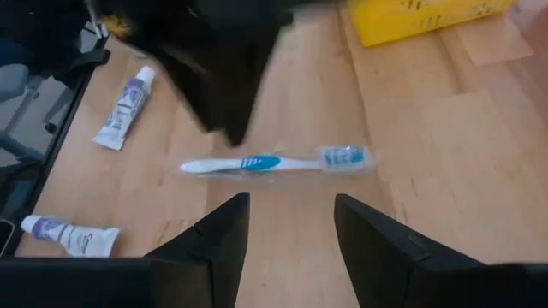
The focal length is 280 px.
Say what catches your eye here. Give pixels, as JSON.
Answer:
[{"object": "clear wrapper", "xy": [265, 162]}]

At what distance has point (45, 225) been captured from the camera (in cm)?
23.8

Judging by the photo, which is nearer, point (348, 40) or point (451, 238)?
point (451, 238)

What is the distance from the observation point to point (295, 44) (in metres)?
0.297

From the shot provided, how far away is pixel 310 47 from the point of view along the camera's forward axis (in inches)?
11.37

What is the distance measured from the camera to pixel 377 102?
234 millimetres

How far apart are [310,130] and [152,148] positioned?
157 millimetres

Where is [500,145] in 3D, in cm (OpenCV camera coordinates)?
(15.9, -0.7, 19.1)

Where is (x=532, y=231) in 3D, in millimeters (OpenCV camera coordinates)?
(154, 45, 163)

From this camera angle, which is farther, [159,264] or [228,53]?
[228,53]

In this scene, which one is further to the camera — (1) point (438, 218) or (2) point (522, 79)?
(2) point (522, 79)

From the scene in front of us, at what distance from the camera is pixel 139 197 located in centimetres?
25.1

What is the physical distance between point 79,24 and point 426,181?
0.548m

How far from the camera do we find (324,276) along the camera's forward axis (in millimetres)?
180

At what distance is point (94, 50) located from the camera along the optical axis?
399 millimetres

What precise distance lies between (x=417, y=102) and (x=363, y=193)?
91 millimetres

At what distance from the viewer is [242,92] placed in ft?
0.488

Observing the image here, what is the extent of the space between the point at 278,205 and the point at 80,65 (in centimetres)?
35.9
